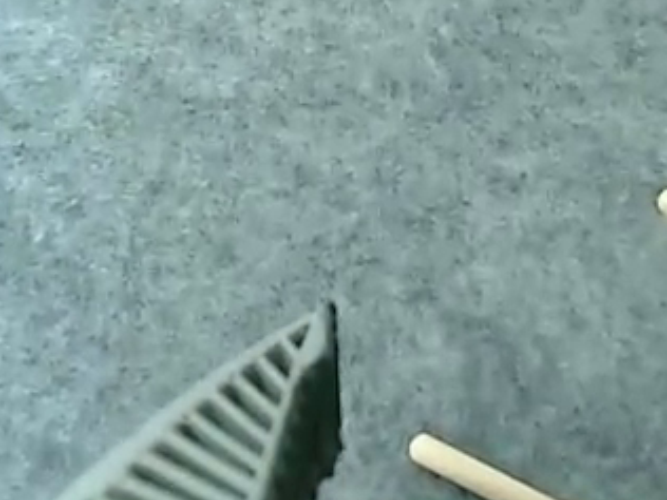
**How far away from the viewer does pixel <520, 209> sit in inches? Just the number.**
7.6

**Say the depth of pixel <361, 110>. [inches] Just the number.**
8.0

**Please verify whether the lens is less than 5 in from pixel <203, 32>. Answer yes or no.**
no

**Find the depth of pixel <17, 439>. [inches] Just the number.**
7.5

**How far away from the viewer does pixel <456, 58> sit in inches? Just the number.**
8.1

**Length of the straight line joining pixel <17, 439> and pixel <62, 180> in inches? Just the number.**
2.0

